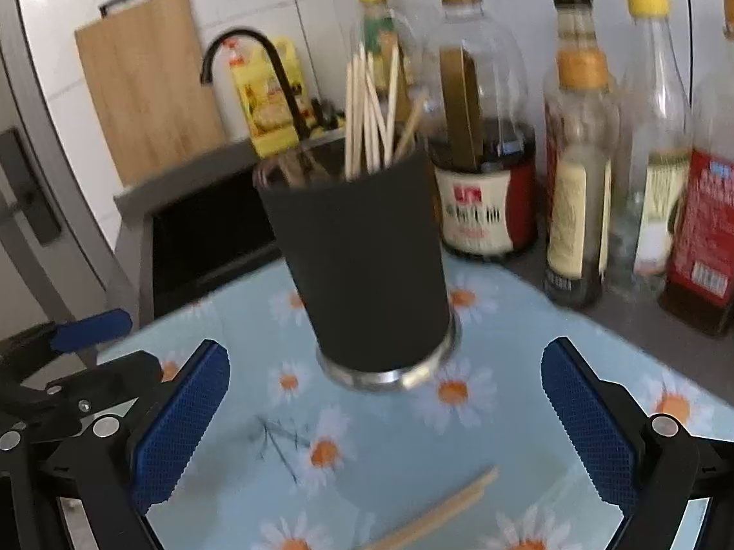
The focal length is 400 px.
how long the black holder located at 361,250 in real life 19.3 centimetres
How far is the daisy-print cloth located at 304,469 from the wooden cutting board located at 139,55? 78.8 centimetres
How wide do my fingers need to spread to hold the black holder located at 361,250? 9.8 centimetres
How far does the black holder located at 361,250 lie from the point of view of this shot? 22.5 centimetres
